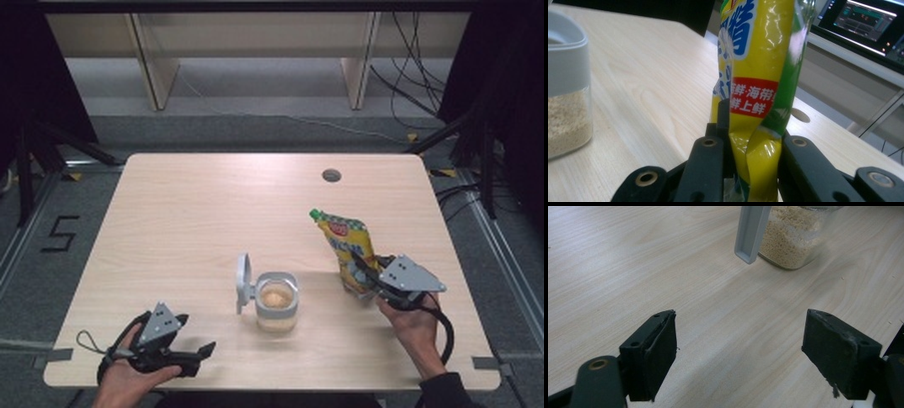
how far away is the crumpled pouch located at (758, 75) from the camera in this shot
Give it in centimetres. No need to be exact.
6
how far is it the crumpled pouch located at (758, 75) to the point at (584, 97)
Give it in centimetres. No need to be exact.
16
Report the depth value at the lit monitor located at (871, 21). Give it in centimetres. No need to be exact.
109
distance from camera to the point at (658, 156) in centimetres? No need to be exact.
20
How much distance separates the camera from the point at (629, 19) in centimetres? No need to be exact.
51
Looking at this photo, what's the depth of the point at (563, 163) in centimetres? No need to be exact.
16
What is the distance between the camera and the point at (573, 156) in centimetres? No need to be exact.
17
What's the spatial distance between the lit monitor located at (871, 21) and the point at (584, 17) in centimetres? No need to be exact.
141
